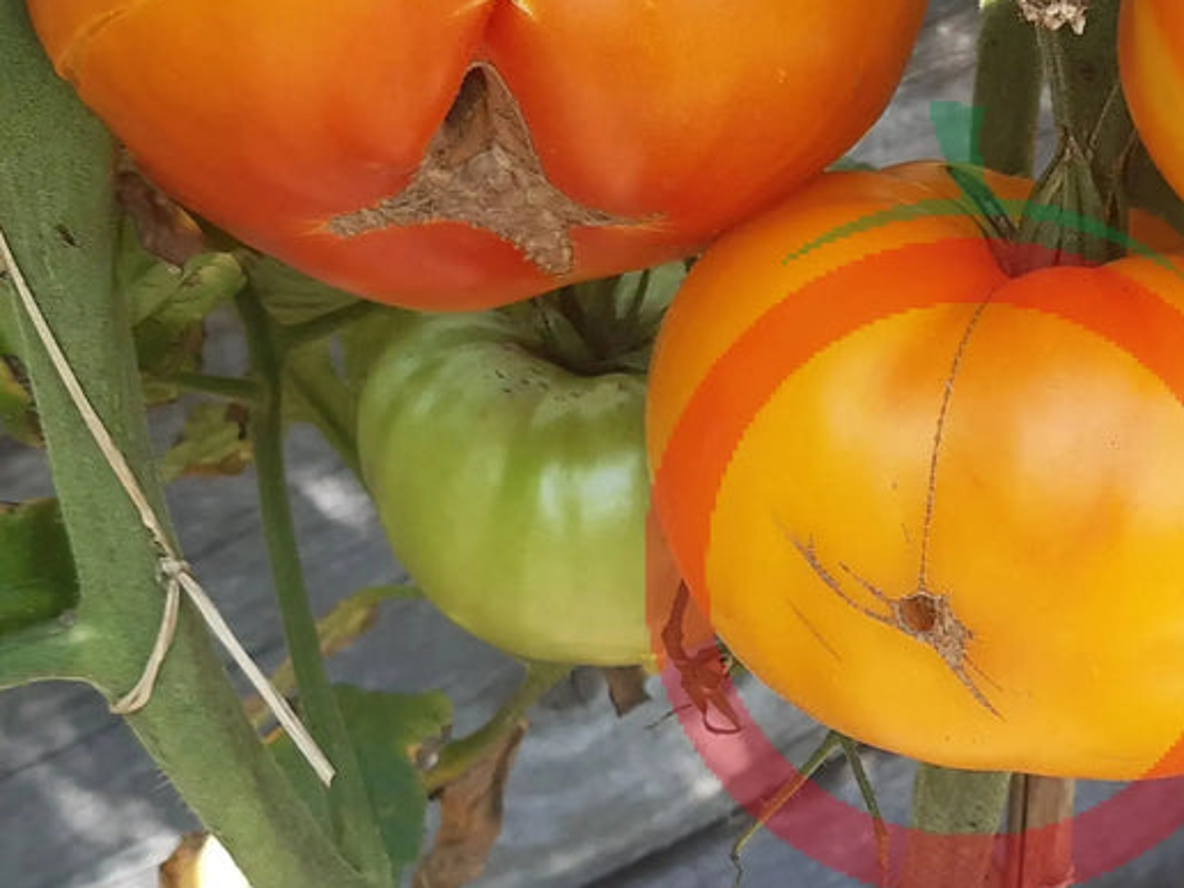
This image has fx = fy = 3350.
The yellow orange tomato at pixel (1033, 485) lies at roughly 39 centimeters from the camera.
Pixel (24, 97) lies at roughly 43 centimeters from the camera.
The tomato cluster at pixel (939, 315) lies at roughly 40 centimeters from the camera.
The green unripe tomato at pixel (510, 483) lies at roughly 52 centimeters from the camera.
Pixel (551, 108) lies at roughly 41 centimeters from the camera.
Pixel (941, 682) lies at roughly 41 centimeters from the camera.
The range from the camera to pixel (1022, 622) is 40 centimeters.
